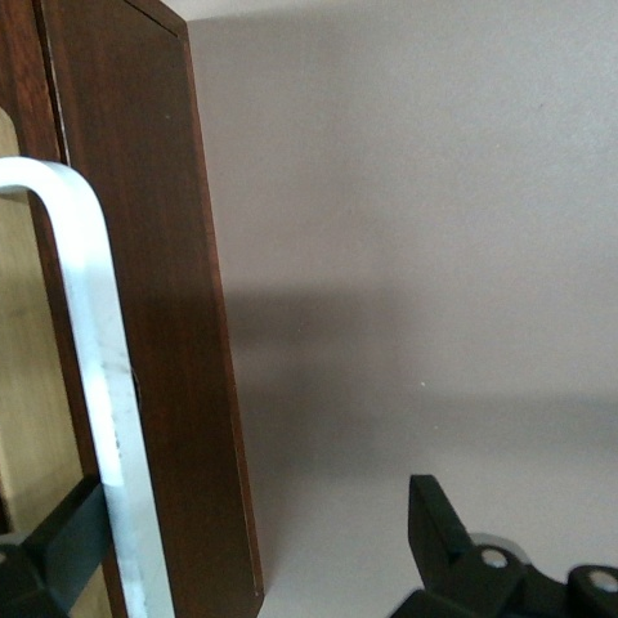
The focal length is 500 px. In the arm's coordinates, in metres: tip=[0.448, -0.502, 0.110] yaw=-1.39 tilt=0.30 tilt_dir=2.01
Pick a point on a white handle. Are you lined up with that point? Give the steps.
White handle: pixel (71, 202)
Going straight down, the gripper lands at: (337, 390)
Gap right in the picture ≈ -0.034 m
Gap up in the picture ≈ 0.097 m
Picture right, in the arm's axes = (cos(yaw), sin(yaw)) = (cos(-1.39), sin(-1.39)) = (0.180, -0.984)
Picture up, in the arm's axes = (-sin(yaw), cos(yaw)) = (0.984, 0.180)
Move = gap right · picture right + gap up · picture up = -0.034 · (0.180, -0.984) + 0.097 · (0.984, 0.180) = (0.089, 0.051) m
Target = tip + move = (0.448, -0.502) + (0.089, 0.051) = (0.537, -0.451) m
Length of the move = √(0.089² + 0.051²) = 0.103 m
Lined up (within 0.02 m)? 0.103 ≥ 0.02, so no
